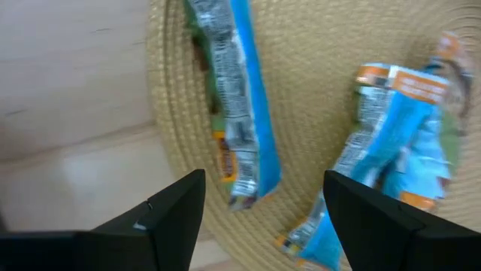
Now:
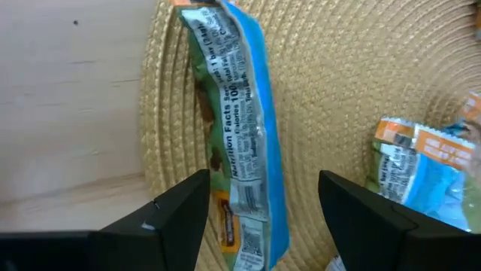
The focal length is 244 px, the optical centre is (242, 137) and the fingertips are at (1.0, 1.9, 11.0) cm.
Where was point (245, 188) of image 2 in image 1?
[237, 124]
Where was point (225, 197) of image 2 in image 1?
[222, 136]
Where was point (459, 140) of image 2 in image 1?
[435, 78]
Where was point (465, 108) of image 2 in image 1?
[440, 48]
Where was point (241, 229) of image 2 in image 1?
[237, 162]
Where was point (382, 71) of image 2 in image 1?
[361, 20]
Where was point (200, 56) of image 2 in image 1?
[192, 14]
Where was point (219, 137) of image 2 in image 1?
[214, 83]
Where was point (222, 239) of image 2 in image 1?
[222, 173]
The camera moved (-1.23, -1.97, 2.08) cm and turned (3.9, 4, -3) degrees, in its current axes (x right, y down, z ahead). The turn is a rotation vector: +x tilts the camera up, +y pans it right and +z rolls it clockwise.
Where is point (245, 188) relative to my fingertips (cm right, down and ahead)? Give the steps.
Match in image 1: (237, 124)
Lens distortion: small
Without the rotation = (237, 124) rotated by (-3.9, -4, 3) degrees = (220, 140)
Parallax in y = 140 - 188 = -48 px
Pixels from centre = 140 - 137 = 3 px
Depth = (focal length · move down - pixels from centre · move ahead) / parallax = (244 · (-1.97) - 3 · 2.08) / (-48) = (-480.68 - 6.24) / (-48) = -486.92 / (-48) = 10.1 cm
Right of the camera = (x - centre x) · depth / focal length = (245 - 242) · 10.1 / 244 = 0.1 cm
Down from the camera = (y - centre y) · depth / focal length = (188 - 137) · 10.1 / 244 = 2.1 cm
Offset = (right, down, depth) - fingertips = (0.1, 2.1, 10.1) - (1.0, 1.9, 11.0) = (-0.9, 0.2, -0.9) cm
Between the fingers? yes
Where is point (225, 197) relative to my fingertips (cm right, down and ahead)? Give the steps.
Match in image 1: (222, 136)
Lens distortion: small
Without the rotation = (222, 136) rotated by (-3.9, -4, 3) degrees = (204, 151)
Parallax in y = 151 - 197 = -46 px
Pixels from centre = 151 - 137 = 14 px
Depth = (focal length · move down - pixels from centre · move ahead) / parallax = (244 · (-1.97) - 14 · 2.08) / (-46) = (-480.68 - 29.12) / (-46) = -509.8 / (-46) = 11.1 cm
Right of the camera = (x - centre x) · depth / focal length = (225 - 242) · 11.1 / 244 = -0.8 cm
Down from the camera = (y - centre y) · depth / focal length = (197 - 137) · 11.1 / 244 = 2.7 cm
Offset = (right, down, depth) - fingertips = (-0.8, 2.7, 11.1) - (1.0, 1.9, 11.0) = (-1.8, 0.8, 0.1) cm
Between the fingers? yes
